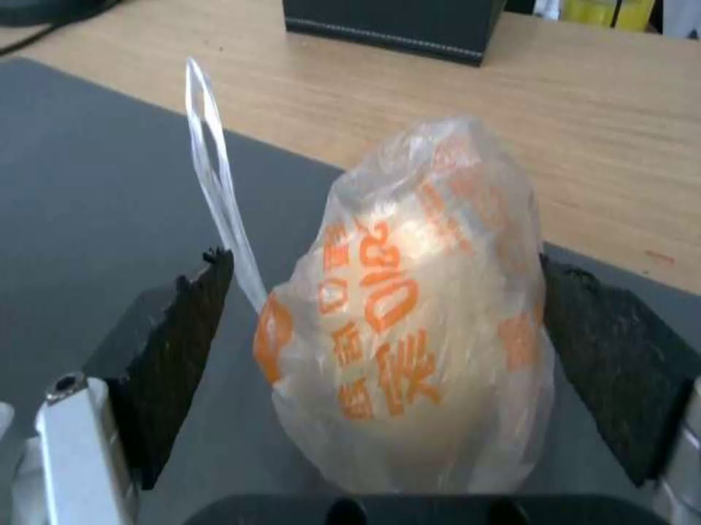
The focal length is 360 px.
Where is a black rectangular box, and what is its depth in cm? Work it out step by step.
Location: (451, 30)
Opposite edges: (304, 32), (491, 32)
Size in the image = 491 - 304 = 187 px
True size ≈ 16.9 cm
Distance = focal length · true size / size in the image = 360 · 16.9 / 187 = 32.5 cm
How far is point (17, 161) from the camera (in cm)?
24.0
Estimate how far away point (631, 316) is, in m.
0.09
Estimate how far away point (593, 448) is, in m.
0.12
